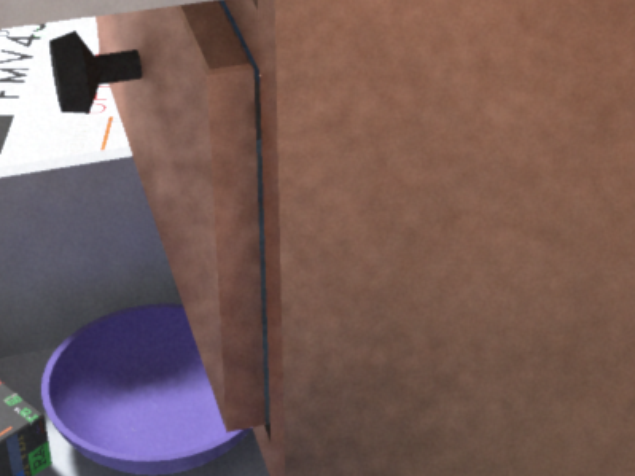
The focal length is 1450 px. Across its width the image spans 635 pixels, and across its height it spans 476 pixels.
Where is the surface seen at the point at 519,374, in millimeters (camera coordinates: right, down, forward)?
(58, 39, 418)

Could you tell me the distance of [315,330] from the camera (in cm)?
38.5

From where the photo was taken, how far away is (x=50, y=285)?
0.66 meters

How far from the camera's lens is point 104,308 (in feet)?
2.21

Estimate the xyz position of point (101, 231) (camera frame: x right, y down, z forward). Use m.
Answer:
(-0.097, -0.003, 0.648)

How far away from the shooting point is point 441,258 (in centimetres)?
38.3

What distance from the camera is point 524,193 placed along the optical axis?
378mm

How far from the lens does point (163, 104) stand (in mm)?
444

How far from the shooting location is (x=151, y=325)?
0.66m

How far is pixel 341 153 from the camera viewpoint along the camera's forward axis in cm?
35.3

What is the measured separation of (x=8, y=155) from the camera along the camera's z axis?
0.84 metres
